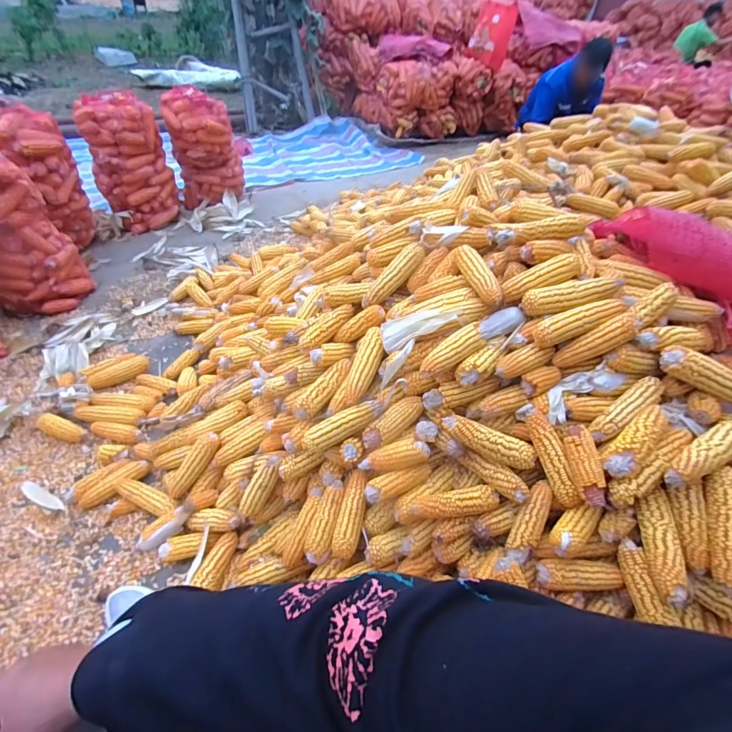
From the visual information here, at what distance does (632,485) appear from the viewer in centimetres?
57.6

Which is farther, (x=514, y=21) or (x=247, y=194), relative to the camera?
(x=514, y=21)

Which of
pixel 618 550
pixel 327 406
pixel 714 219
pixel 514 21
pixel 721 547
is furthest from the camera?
pixel 514 21

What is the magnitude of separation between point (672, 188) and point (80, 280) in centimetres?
161.5

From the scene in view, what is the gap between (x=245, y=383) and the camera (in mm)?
908

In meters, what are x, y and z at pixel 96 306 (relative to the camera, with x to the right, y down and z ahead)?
(-0.716, -0.158, 1.068)

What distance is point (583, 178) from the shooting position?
114.3 cm

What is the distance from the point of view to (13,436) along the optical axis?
2.593 ft

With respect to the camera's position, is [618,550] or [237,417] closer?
[618,550]

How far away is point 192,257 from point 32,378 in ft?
1.89

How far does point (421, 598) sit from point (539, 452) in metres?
0.45

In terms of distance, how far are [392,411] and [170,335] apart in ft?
2.35

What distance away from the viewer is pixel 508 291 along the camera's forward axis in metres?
0.71

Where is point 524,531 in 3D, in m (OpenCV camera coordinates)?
(0.246, 0.256, 0.622)

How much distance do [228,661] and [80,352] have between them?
0.91 m

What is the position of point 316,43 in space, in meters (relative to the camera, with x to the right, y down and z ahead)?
(-0.207, -1.355, 1.689)

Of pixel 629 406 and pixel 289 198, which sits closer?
pixel 629 406

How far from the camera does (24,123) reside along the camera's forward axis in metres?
0.93

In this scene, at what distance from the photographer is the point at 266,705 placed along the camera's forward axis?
26.3 centimetres

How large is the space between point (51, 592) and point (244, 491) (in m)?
0.34

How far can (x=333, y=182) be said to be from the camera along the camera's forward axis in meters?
1.78

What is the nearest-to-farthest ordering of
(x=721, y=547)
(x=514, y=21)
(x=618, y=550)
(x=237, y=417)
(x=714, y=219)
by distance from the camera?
(x=721, y=547) < (x=618, y=550) < (x=237, y=417) < (x=714, y=219) < (x=514, y=21)

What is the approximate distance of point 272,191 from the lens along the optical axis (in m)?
1.63
